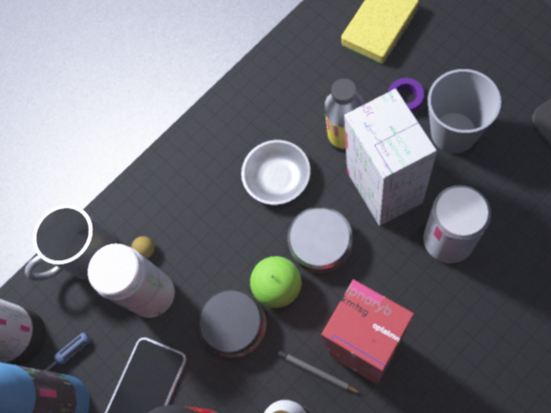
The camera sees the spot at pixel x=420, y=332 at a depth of 832 mm.
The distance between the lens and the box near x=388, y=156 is 722 mm.
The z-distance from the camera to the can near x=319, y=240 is 851 mm.
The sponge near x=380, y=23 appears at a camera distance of 952 mm.
